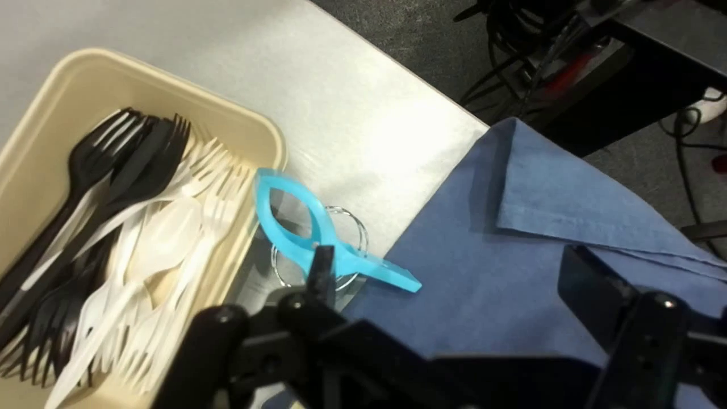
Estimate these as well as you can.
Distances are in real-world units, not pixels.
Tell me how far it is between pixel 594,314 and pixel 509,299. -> 14.9 centimeters
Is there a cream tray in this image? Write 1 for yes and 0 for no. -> 1
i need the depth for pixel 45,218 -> 26.3 centimeters
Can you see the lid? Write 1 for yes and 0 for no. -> 0
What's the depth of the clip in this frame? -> 23.4 centimeters
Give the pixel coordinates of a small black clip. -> not visible
